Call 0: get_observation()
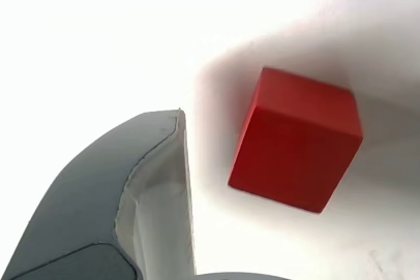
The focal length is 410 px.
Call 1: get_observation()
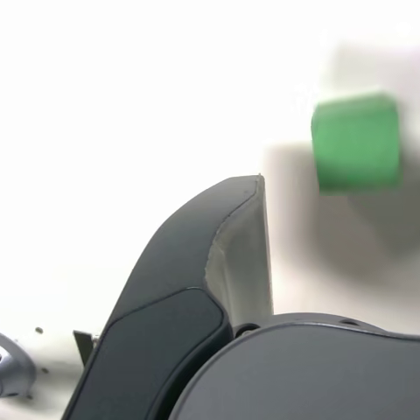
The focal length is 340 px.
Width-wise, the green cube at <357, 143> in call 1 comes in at 4.0 centimeters.
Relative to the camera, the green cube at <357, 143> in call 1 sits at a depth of 16.3 centimeters.
